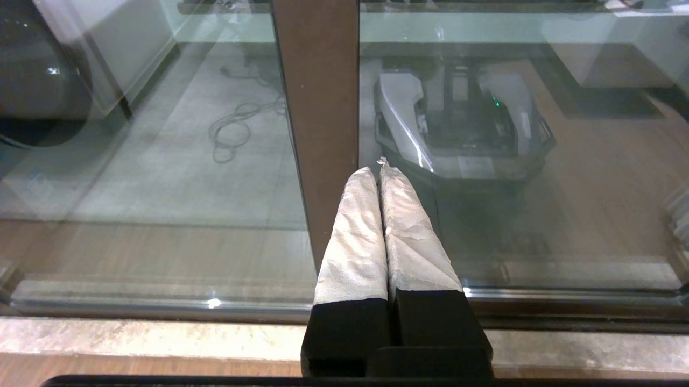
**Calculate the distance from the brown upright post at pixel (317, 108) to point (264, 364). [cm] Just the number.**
70

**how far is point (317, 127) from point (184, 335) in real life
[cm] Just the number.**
76

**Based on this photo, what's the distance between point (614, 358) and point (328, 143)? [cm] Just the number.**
100

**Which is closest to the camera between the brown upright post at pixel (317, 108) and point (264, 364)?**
brown upright post at pixel (317, 108)

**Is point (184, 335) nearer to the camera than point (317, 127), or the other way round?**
point (317, 127)

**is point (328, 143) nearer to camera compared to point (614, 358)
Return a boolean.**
True

